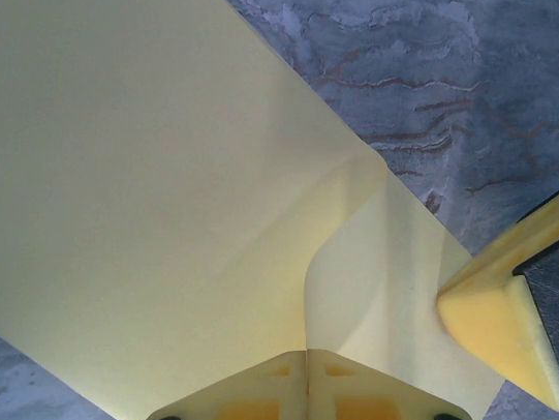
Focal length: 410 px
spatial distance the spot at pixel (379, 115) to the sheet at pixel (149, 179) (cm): 7.1
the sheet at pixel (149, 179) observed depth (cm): 10.5
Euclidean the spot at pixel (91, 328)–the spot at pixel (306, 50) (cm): 9.5
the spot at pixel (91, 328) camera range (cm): 9.8
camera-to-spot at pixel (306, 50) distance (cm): 12.1
